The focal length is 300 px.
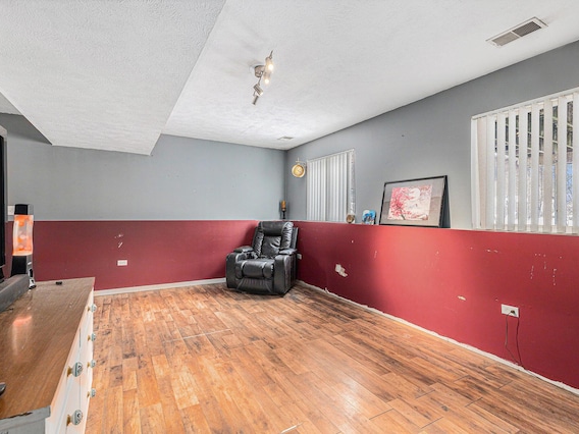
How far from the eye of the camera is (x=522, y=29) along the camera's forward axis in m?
2.09

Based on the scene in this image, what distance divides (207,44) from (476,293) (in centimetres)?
307

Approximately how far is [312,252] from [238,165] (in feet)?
6.96

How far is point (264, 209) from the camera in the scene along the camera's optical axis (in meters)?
5.77

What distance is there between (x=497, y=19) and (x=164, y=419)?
331 centimetres

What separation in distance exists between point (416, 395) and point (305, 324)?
1.44 m

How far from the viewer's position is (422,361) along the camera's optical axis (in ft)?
8.16

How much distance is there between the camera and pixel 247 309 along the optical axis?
377 centimetres

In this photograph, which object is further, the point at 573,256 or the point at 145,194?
the point at 145,194

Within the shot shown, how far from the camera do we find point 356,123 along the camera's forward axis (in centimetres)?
428

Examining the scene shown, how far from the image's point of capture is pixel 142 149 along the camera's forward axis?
14.2 ft

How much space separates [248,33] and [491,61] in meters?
2.06

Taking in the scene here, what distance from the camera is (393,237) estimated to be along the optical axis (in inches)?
136

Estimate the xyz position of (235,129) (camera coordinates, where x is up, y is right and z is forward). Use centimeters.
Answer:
(134, -82, 455)

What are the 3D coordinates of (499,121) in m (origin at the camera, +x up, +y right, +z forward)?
(0.86, 1.90, 2.70)

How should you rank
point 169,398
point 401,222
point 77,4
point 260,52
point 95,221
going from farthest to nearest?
point 95,221
point 401,222
point 260,52
point 169,398
point 77,4

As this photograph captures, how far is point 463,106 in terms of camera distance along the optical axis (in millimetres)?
2976

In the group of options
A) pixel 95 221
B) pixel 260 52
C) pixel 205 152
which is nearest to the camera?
pixel 260 52

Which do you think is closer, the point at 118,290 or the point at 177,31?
the point at 177,31

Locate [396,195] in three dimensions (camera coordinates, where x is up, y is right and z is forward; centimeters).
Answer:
(27, 130, 362)

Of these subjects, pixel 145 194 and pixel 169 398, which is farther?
pixel 145 194

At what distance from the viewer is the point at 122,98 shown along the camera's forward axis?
8.04 ft

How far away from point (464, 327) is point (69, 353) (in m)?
3.00
